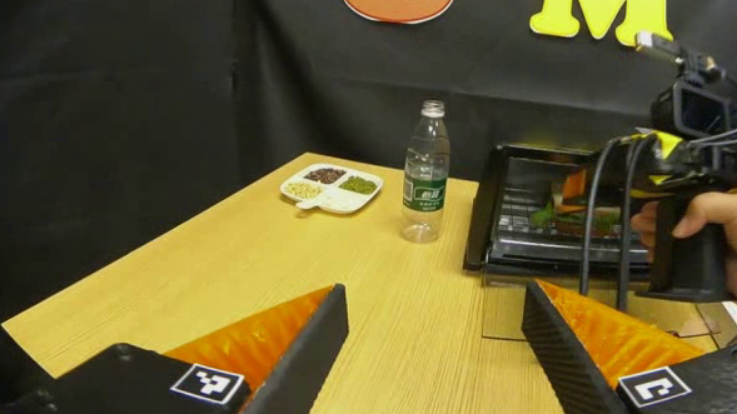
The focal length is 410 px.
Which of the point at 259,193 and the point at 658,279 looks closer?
the point at 658,279

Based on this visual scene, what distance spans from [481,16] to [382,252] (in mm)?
603

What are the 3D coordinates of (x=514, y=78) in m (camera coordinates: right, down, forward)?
(0.314, -0.311, 0.778)

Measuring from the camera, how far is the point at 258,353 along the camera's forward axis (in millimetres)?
110

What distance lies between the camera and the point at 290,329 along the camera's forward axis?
0.125 meters

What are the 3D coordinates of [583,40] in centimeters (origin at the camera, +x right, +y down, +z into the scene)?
(46.2, -39.6, 70.1)

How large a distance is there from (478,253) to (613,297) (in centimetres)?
19.1

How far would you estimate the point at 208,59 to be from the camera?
0.824 metres

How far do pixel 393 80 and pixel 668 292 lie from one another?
76.2 centimetres

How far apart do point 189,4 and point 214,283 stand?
0.674 metres

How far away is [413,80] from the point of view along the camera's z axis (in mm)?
838

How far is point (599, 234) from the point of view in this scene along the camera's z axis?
0.472 metres

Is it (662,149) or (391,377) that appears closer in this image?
(662,149)

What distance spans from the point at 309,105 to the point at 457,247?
1.860 ft

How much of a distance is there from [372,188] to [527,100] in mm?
413

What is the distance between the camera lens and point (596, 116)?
0.760 meters

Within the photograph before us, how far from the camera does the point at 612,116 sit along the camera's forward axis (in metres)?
0.748

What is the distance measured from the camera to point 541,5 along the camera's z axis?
0.696 metres

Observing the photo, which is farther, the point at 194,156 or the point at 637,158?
the point at 194,156

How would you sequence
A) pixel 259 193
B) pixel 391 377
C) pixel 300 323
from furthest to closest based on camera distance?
1. pixel 259 193
2. pixel 391 377
3. pixel 300 323

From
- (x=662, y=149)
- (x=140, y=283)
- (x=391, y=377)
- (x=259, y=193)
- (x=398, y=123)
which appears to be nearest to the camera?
(x=662, y=149)

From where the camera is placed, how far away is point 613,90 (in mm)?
724

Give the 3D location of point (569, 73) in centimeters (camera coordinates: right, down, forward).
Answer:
(43.4, -31.8, 73.9)
